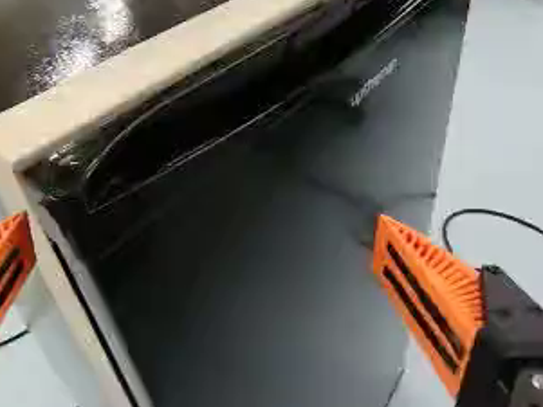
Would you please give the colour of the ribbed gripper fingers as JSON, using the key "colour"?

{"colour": "orange"}

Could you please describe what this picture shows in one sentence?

A gripper with ribbed fingers is in front of a dark, glossy appliance set beneath a pale-edged counter, with a pale surface and a black cable to the right.

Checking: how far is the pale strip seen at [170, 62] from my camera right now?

It's roughly 8 inches from the lens.

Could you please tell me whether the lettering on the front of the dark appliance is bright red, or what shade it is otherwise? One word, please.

White

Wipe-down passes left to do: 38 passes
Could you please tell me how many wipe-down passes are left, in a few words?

38 passes

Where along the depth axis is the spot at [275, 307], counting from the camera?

Approximately 13 inches.

